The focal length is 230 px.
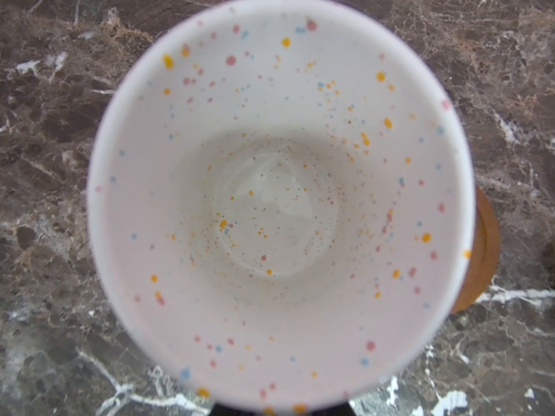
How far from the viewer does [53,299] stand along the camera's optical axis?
18.7 cm

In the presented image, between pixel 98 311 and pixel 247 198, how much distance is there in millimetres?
154

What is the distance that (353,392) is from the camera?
5.3 cm

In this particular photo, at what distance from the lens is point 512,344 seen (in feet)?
0.589

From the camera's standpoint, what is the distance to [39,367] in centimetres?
18.3

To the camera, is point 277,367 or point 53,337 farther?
point 53,337

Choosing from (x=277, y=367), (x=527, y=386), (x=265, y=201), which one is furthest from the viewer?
(x=527, y=386)

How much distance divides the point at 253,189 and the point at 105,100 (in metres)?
0.164

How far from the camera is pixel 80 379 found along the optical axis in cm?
18.2

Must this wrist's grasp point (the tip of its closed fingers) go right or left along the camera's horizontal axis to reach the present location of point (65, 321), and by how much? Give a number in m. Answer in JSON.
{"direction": "left", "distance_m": 0.167}

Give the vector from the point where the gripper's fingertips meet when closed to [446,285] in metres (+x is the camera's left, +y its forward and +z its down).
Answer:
(-0.039, -0.040, -0.034)

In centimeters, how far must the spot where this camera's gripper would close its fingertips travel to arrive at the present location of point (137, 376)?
15.6

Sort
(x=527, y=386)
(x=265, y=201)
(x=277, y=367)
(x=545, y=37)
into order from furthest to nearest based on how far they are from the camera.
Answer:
(x=545, y=37) → (x=527, y=386) → (x=265, y=201) → (x=277, y=367)

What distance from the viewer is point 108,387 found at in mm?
181

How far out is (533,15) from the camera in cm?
20.3

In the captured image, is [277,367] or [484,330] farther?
[484,330]

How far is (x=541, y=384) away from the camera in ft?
0.579

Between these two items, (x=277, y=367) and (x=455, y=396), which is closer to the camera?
(x=277, y=367)

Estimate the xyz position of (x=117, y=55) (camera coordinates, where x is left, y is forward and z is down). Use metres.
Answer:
(0.139, 0.205, -0.124)

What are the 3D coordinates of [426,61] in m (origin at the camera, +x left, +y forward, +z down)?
(-0.130, 0.201, -0.120)

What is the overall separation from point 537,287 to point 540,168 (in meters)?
0.091

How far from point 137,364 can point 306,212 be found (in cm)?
17.2

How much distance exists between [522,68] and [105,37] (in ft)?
1.196

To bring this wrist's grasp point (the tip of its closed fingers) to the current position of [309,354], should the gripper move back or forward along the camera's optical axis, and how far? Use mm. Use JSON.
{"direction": "back", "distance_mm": 29}

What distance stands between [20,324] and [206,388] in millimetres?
234

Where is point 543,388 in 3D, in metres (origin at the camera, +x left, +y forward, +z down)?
(-0.204, 0.176, 0.129)

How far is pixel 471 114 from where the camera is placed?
7.72 inches
